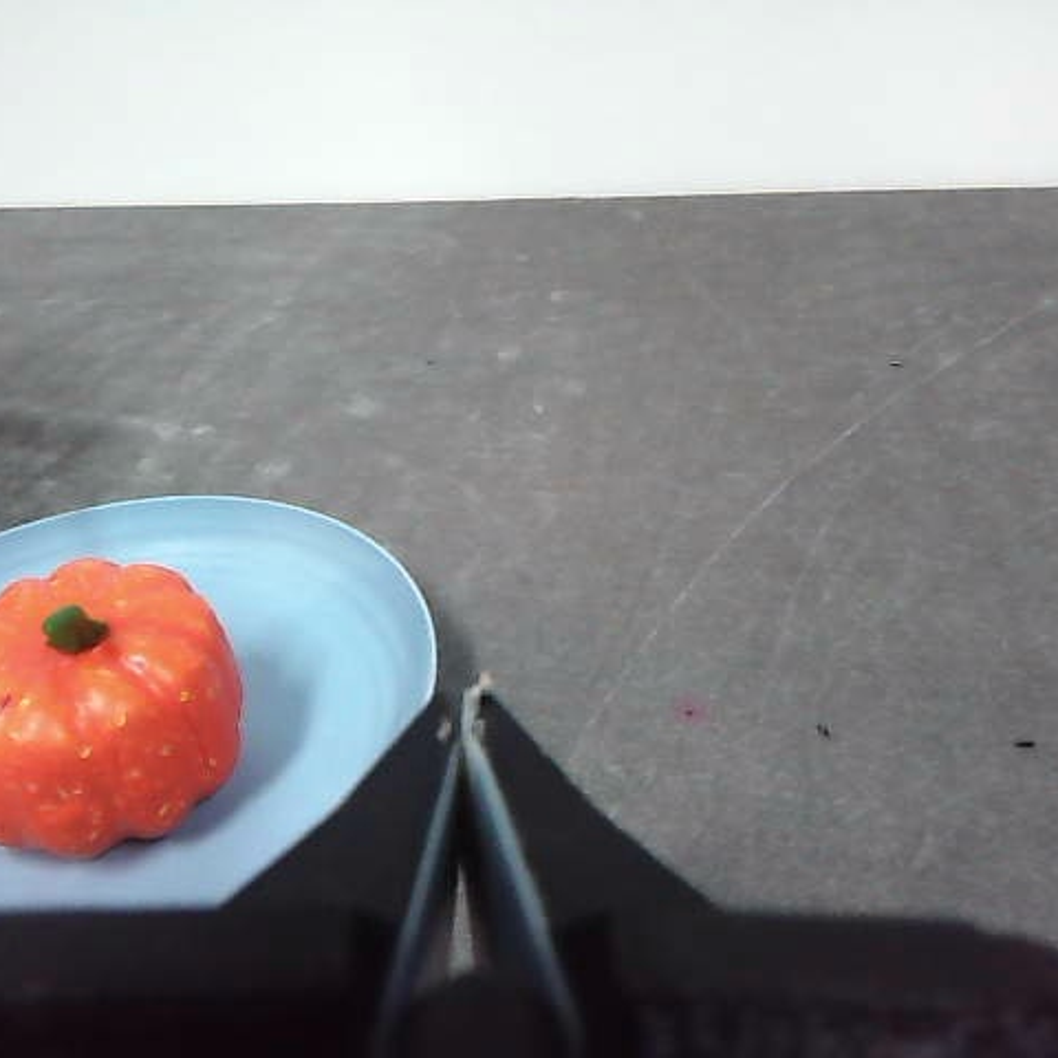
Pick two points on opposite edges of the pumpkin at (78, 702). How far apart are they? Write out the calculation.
Real size ≈ 7.4 cm
Opposite edges: (34, 579), (128, 838)
Apparent size = √((128 - 34)² + (838 - 579)²) = 276 px
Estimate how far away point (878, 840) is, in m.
0.251
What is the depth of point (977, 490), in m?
0.375
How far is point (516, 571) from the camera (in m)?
0.356
